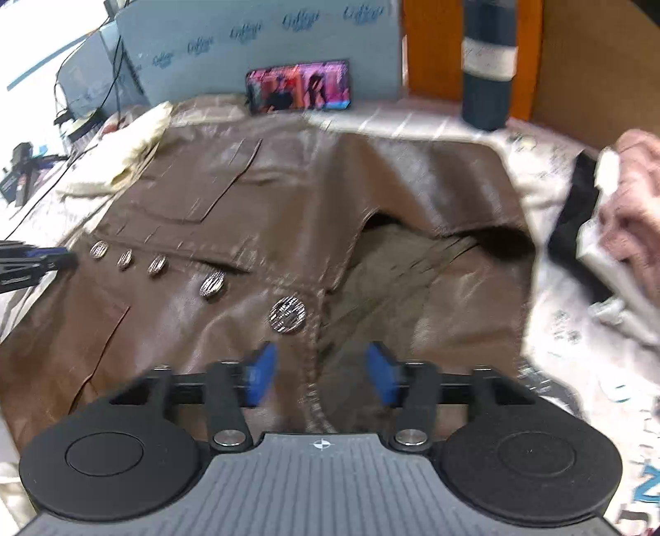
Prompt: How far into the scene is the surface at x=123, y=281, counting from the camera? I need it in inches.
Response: 9.3 in

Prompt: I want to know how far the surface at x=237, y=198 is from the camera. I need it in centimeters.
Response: 27.1 cm

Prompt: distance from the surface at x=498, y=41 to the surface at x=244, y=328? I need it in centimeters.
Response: 37.3 cm

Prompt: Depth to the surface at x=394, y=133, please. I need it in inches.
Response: 12.9 in

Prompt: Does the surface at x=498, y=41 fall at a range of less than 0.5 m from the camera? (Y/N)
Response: Y

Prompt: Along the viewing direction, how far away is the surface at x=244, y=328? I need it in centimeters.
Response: 18.3 cm

